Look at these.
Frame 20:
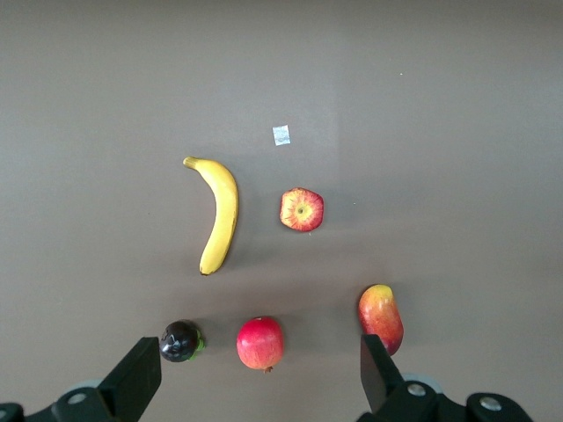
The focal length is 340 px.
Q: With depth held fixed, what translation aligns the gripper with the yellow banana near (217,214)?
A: left 9.4 cm / up 3.0 cm
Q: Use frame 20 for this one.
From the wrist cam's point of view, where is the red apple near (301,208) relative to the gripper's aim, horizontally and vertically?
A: right 3.5 cm / up 4.1 cm
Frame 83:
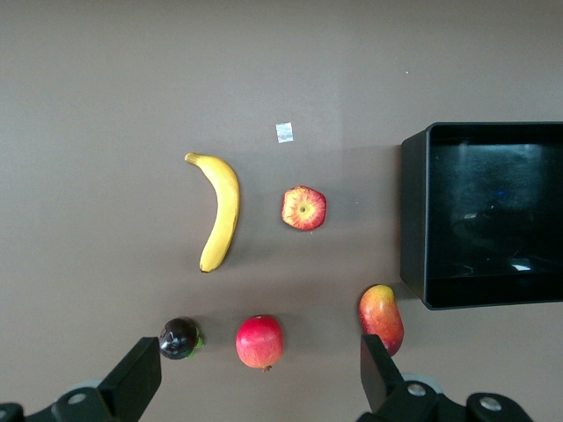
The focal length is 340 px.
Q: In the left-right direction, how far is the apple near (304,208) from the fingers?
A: right 3.9 cm
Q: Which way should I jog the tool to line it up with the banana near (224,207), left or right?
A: left
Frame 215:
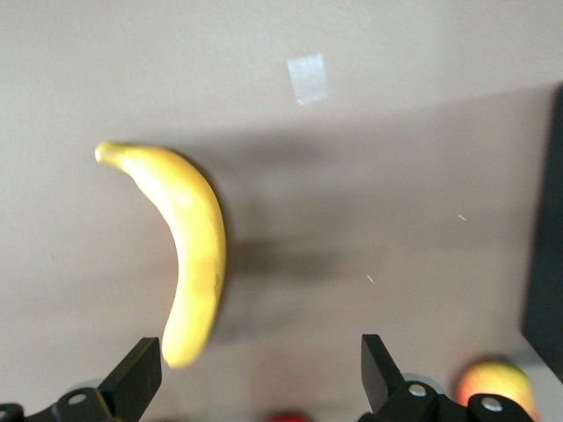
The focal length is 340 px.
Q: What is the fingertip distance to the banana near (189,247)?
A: approximately 10.4 cm
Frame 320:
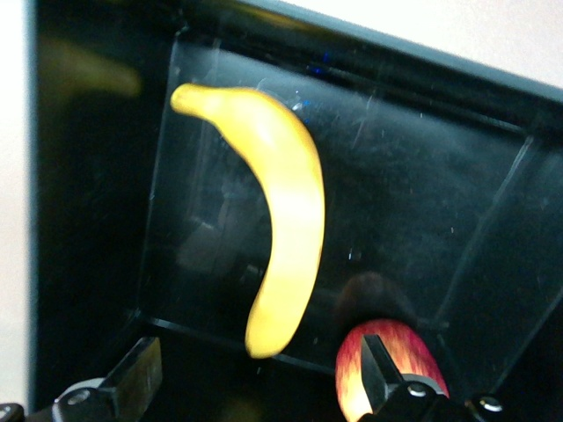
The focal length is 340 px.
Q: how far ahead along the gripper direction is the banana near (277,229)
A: approximately 3.8 cm
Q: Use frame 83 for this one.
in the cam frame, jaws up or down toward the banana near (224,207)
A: up
